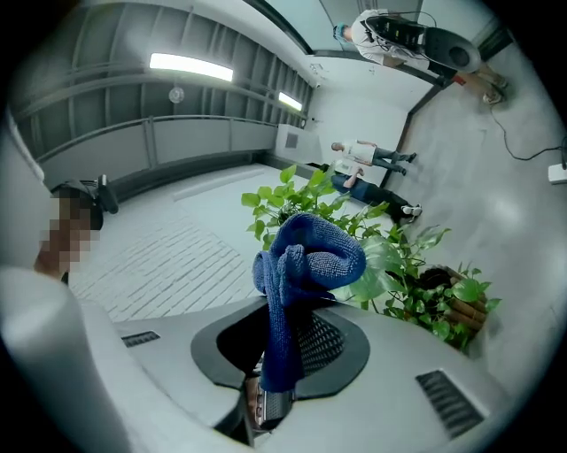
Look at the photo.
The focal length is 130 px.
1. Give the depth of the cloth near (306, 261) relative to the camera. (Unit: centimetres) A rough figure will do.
9
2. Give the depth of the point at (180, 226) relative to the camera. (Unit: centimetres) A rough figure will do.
109
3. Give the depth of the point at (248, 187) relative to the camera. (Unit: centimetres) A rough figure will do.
198
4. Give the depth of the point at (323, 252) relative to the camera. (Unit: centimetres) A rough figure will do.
9
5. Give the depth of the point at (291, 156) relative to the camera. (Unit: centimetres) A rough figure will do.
337
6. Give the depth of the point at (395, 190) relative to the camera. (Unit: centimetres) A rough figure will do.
324
